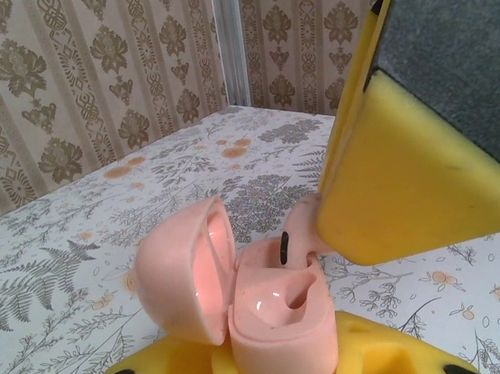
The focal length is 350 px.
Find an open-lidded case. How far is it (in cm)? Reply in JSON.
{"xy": [204, 284], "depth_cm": 6.5}
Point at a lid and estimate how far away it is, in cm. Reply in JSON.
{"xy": [186, 257], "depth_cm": 5.8}
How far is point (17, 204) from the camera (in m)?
0.502
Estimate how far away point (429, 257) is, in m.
0.328
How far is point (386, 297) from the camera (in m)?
0.291
